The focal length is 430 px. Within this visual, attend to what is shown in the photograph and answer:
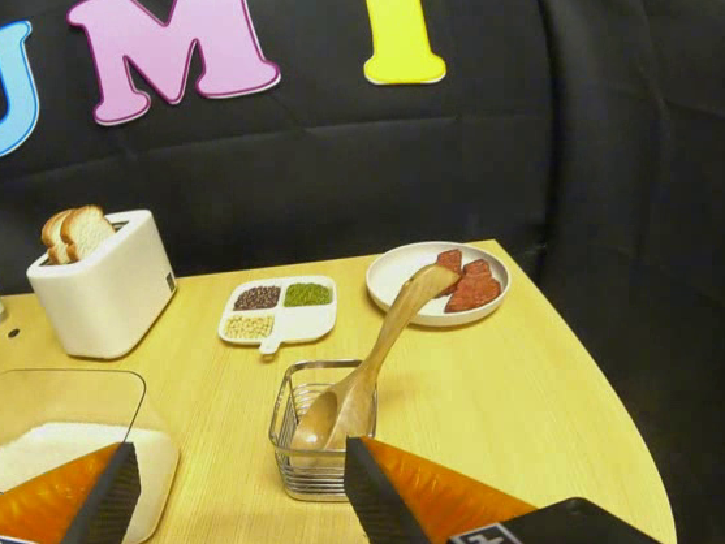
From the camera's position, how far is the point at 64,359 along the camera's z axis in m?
0.48

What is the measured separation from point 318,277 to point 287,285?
50mm

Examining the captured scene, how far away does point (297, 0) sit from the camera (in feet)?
1.96

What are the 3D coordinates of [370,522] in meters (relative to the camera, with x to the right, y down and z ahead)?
(0.009, 0.087, 0.109)

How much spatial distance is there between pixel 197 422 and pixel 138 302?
0.24 meters

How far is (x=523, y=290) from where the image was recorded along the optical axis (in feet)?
1.91

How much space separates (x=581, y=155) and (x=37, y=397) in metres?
1.05

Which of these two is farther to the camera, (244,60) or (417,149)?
(417,149)

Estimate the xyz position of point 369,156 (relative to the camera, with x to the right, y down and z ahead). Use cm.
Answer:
(2.1, -24.4, 77.0)

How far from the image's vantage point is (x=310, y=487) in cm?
29.5

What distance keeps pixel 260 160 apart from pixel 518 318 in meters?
0.53

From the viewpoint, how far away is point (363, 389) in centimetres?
30.1

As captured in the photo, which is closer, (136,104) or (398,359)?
(398,359)

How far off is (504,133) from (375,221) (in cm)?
36.0

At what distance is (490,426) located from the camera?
14.81 inches

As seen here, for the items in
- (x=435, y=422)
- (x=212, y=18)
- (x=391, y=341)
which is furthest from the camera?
(x=212, y=18)

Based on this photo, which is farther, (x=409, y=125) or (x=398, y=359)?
(x=409, y=125)

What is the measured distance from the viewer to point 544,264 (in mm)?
964

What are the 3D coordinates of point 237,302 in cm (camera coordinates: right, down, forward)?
(-18.2, 5.2, 59.5)

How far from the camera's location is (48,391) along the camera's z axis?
0.33 metres

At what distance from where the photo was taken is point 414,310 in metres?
0.30

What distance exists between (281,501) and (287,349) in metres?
0.23

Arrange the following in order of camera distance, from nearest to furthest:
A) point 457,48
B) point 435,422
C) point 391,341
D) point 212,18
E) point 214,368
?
point 391,341
point 435,422
point 214,368
point 212,18
point 457,48
